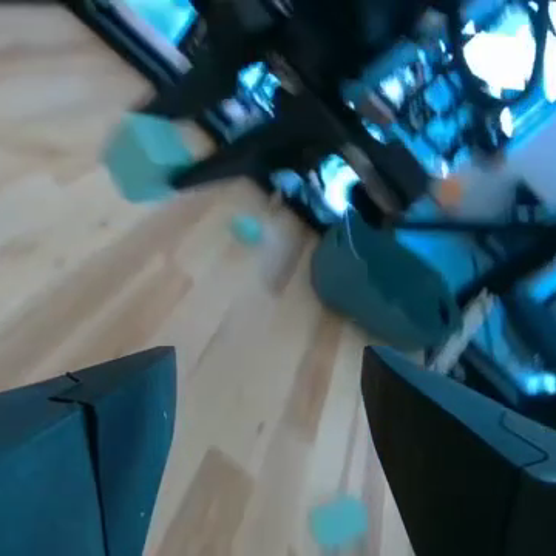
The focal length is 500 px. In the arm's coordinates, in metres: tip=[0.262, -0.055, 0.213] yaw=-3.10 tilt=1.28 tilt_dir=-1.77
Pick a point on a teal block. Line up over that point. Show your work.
Teal block: pixel (145, 153)
Where the gripper would land: below the picture
Gap right in the picture ≈ -0.024 m
Gap up in the picture ≈ 0.138 m
Picture right, in the arm's axes = (cos(yaw), sin(yaw)) = (cos(-3.10), sin(-3.10)) = (-0.999, -0.042)
Picture up, in the arm's axes = (-sin(yaw), cos(yaw)) = (0.042, -0.999)
Move = gap right × picture right + gap up × picture up = -0.024 × (-0.999, -0.042) + 0.138 × (0.042, -0.999) = (0.030, -0.137) m
Goal = tip + move = (0.262, -0.055) + (0.030, -0.137) = (0.292, -0.192) m
Distance to move = √(0.030² + (-0.137)²) = 0.140 m
Lined up to begin with (within 0.02 m)? 0.140 ≥ 0.02, so no
